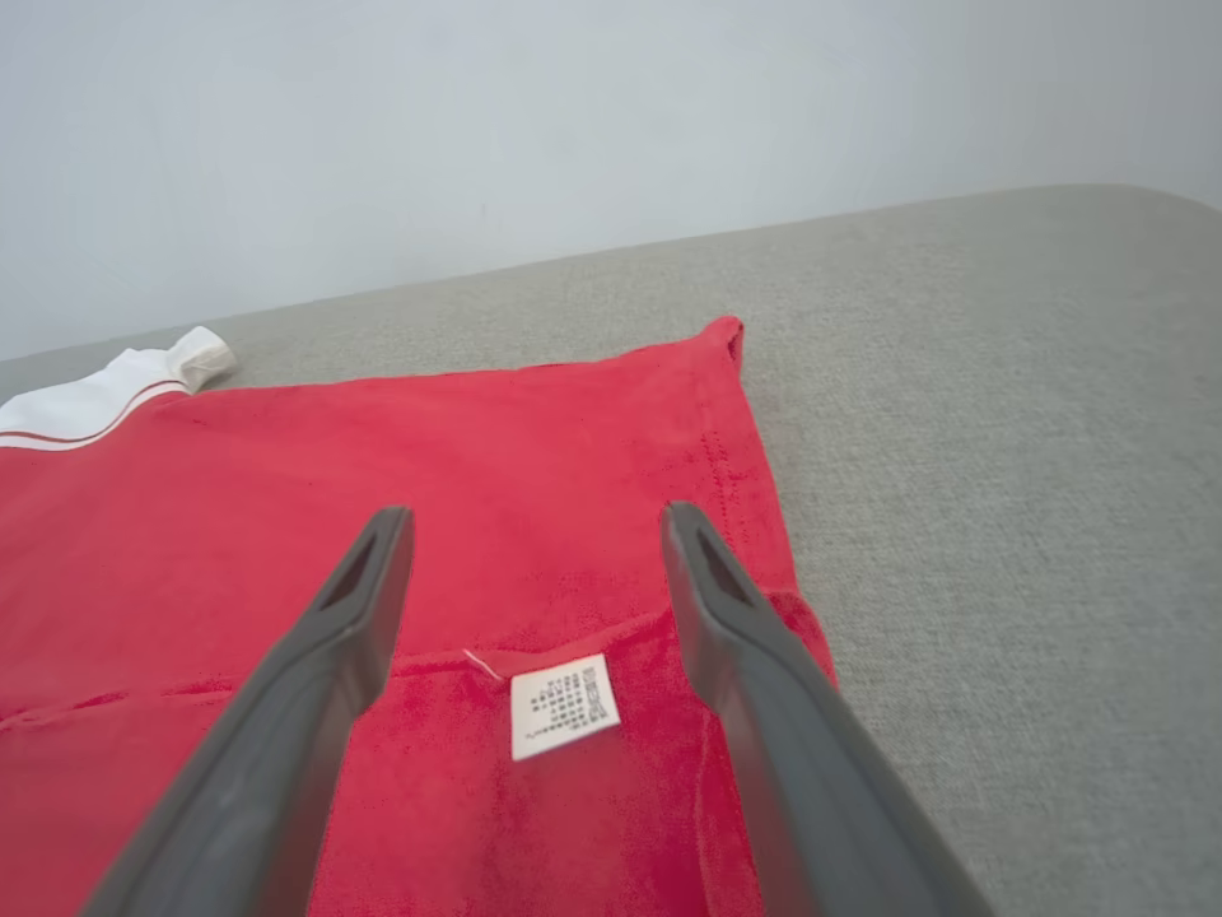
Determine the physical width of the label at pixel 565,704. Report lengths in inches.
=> 1.1 in.
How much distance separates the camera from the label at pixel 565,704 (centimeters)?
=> 16.8 cm.
